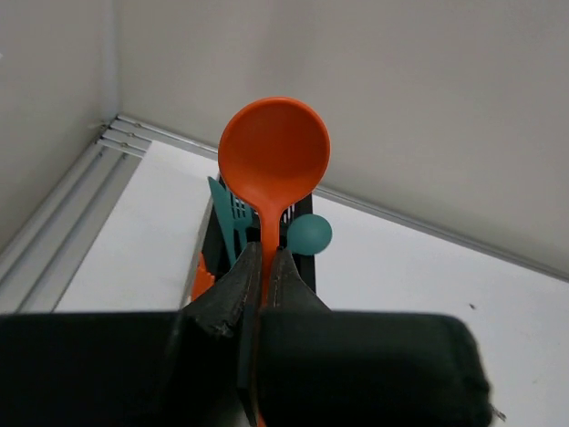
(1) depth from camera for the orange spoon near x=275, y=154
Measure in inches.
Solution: 5.4 inches from the camera.
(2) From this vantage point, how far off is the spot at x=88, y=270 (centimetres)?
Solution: 38.7 centimetres.
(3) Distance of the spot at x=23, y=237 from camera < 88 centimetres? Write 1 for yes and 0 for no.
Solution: 1
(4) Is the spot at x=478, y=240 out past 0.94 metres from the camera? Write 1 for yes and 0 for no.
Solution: 0
